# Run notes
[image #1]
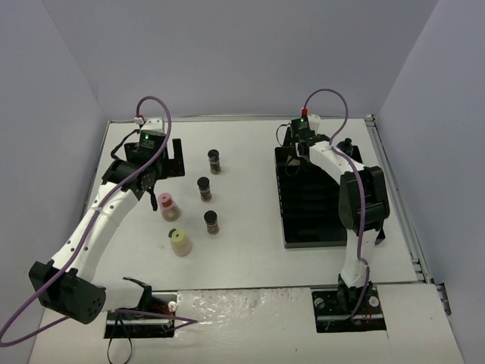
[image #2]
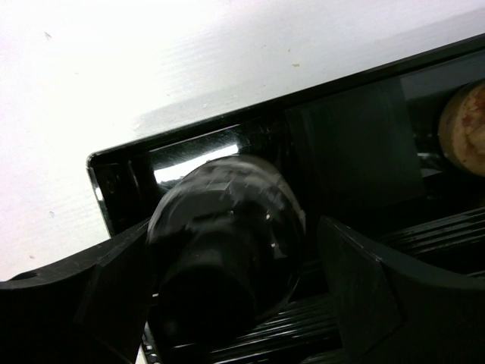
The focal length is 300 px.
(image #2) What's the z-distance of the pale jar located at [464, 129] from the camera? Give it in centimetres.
Approximately 18.2 cm
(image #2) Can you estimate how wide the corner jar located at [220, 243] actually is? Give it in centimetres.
Approximately 5.3 cm
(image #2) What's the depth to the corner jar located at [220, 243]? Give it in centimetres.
Approximately 8.3 cm
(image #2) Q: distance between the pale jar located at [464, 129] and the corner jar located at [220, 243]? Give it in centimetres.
Approximately 18.1 cm
